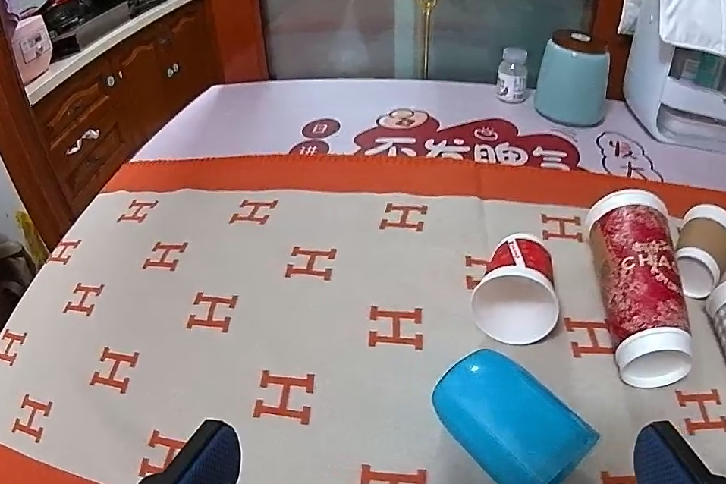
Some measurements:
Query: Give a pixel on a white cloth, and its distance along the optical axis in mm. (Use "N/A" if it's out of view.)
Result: 720,9, 452 mm
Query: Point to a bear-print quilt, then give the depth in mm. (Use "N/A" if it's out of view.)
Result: N/A
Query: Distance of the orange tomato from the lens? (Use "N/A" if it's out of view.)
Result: N/A
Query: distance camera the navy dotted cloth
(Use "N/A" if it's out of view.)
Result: N/A
